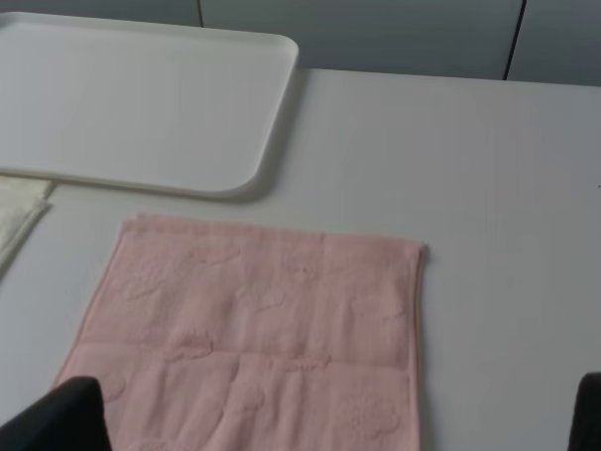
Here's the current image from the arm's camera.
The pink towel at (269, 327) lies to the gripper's left.
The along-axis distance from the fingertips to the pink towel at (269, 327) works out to 27.2 cm.
